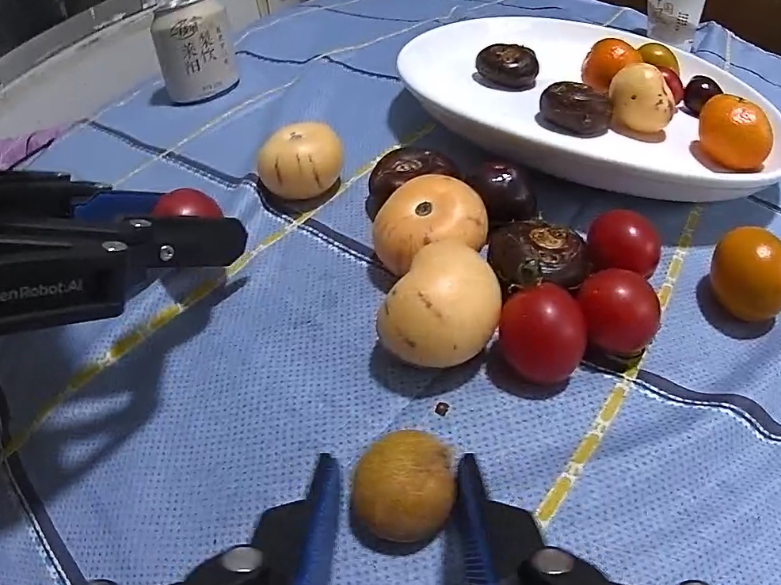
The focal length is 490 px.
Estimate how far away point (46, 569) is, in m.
0.113
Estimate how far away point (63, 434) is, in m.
0.147
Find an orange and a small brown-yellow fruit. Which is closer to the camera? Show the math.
Orange: at (754, 272), depth ≈ 14.5 cm
Small brown-yellow fruit: at (402, 479), depth ≈ 11.3 cm
Comparison: 11.3 < 14.5
Answer: small brown-yellow fruit
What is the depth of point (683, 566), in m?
0.109
